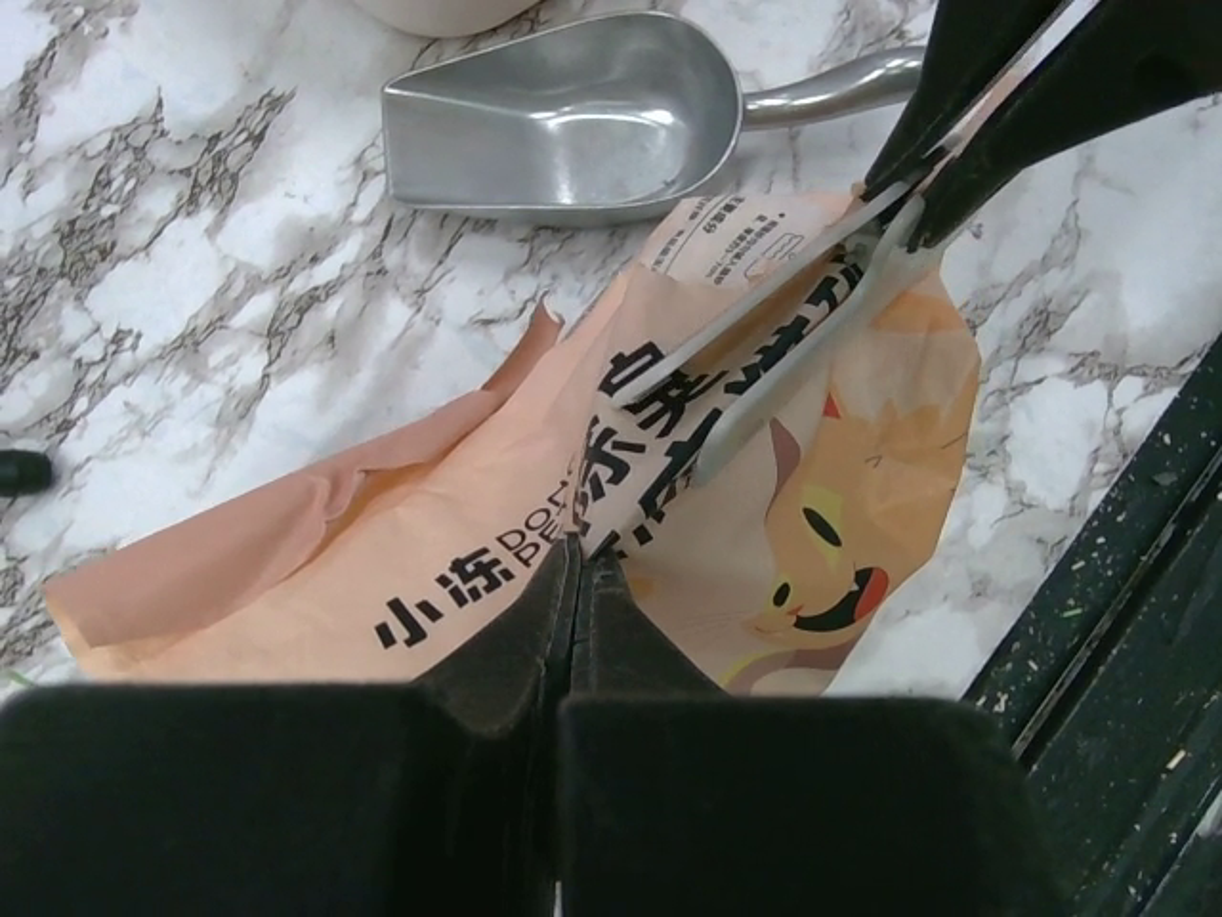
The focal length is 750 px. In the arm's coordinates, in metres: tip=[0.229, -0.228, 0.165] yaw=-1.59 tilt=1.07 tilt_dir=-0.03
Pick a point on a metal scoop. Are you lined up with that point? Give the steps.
Metal scoop: pixel (592, 123)
Going straight down, the gripper lands at: (599, 588)
Offset right in the image ≈ -0.003 m
Offset up in the image ≈ 0.196 m
Image right, in the arm's axes = (cos(yaw), sin(yaw)) = (cos(-1.59), sin(-1.59)) = (-0.019, -1.000)
Image up, in the arm's axes = (-sin(yaw), cos(yaw)) = (1.000, -0.019)
Move = offset right × image right + offset up × image up = -0.003 × (-0.019, -1.000) + 0.196 × (1.000, -0.019) = (0.196, -0.001) m
Target = tip + move = (0.229, -0.228) + (0.196, -0.001) = (0.425, -0.229) m
Distance to move = √(0.196² + (-0.001)²) = 0.196 m
Lined up (within 0.02 m)? 0.196 ≥ 0.02, so no
